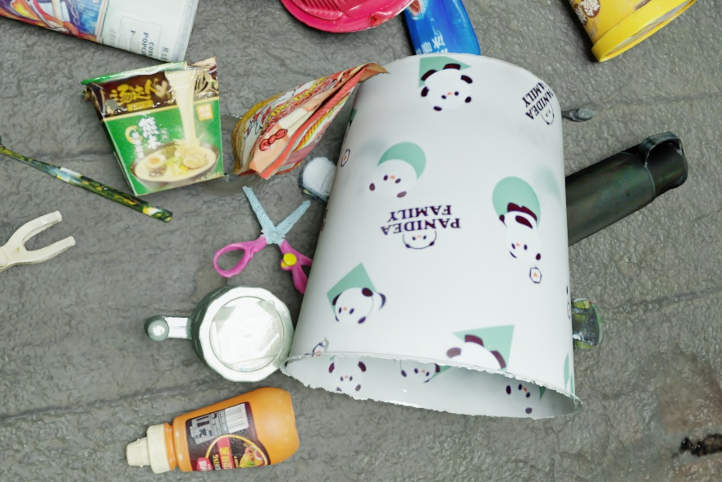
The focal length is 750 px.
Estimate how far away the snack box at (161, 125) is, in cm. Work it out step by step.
Edges: (83, 95), (217, 70)
Physical span ≈ 12.1 cm
Apparent span = sqrt((217 - 83)^2 + (95 - 70)^2) = 136 px
Depth = focal length * physical span / apparent span = 750 * 12.1 / 136 = 66.7 cm
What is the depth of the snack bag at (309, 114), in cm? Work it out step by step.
Edges: (260, 177), (375, 63)
Physical span ≈ 13.8 cm
Apparent span = sqrt((375 - 260)^2 + (177 - 63)^2) = 162 px
Depth = focal length * physical span / apparent span = 750 * 13.8 / 162 = 63.9 cm
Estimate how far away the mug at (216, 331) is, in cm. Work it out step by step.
Edges: (145, 331), (293, 331)
Physical span ≈ 12.9 cm
Apparent span = 293 - 145 = 148 px
Depth = focal length * physical span / apparent span = 750 * 12.9 / 148 = 65.4 cm
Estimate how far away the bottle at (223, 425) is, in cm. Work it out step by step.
Edges: (126, 455), (296, 421)
Physical span ≈ 15.3 cm
Apparent span = sqrt((296 - 126)^2 + (455 - 421)^2) = 173 px
Depth = focal length * physical span / apparent span = 750 * 15.3 / 173 = 66.3 cm
